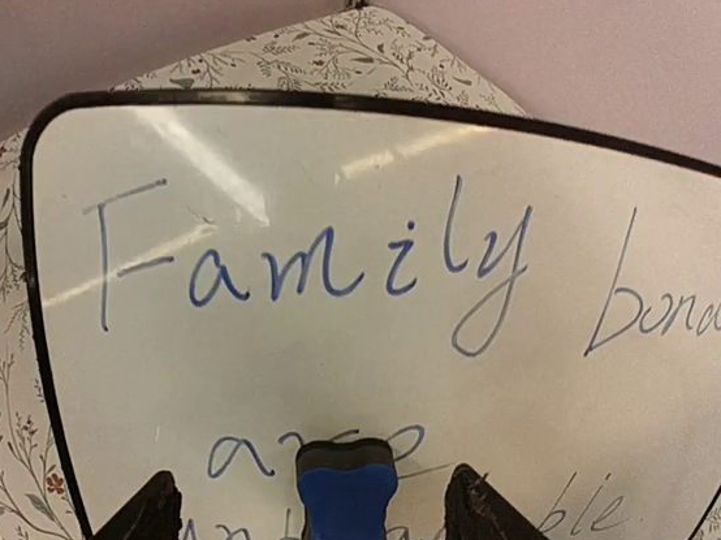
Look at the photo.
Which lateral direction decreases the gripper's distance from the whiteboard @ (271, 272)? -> left
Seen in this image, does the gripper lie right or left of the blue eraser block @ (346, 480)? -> left
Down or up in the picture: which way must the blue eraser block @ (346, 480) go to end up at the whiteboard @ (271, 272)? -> up
